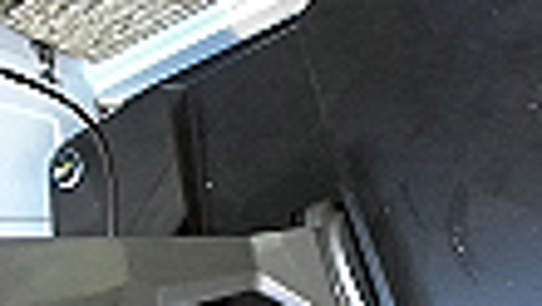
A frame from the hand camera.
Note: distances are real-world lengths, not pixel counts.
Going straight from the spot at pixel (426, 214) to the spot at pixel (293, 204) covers 142 mm.
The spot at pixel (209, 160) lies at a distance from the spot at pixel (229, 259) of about 322 mm.
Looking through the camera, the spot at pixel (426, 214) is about 379 mm away.
